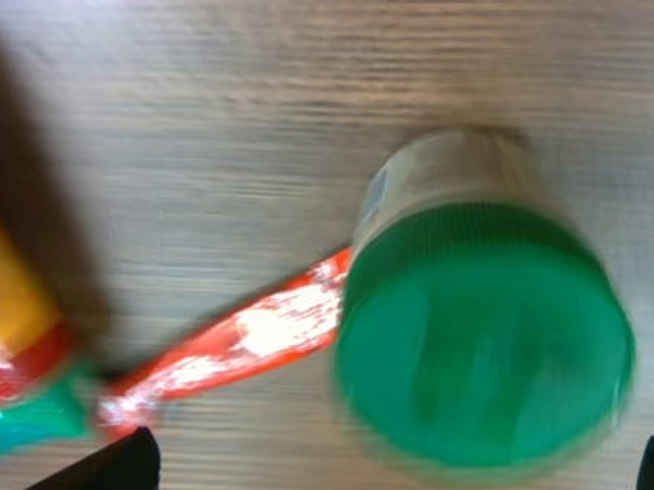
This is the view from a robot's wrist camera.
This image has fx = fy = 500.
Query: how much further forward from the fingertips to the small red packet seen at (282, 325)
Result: Around 10.5 cm.
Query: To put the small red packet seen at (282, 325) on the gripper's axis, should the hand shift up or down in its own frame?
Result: Down.
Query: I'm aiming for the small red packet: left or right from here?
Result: Left.
